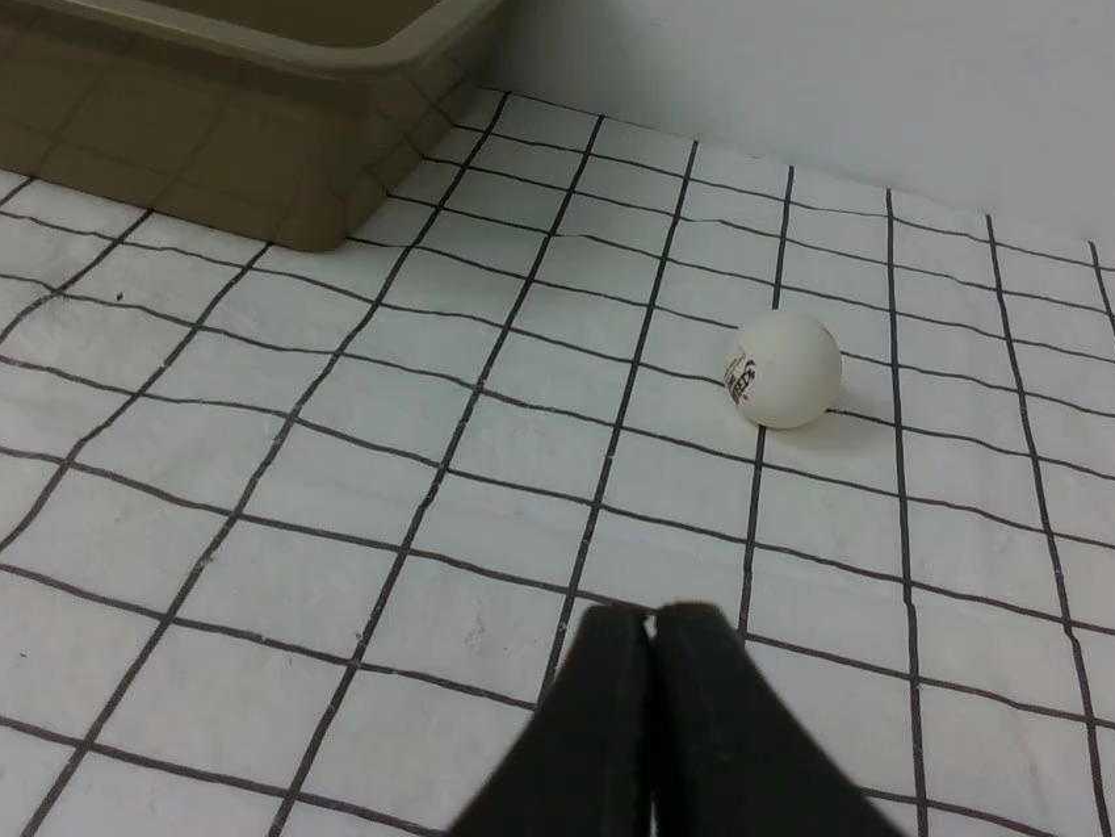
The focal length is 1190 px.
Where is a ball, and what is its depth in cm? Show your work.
Position in the image: (782, 379)
Edges: (730, 395), (836, 343)
Apparent size = sqrt((836 - 730)^2 + (395 - 343)^2) = 118 px
True size: about 4.0 cm
Depth = focal length * true size / apparent size = 1190 * 4.0 / 118 = 40.3 cm
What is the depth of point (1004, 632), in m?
0.34
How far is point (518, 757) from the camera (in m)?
0.09
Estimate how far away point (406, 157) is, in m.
0.48
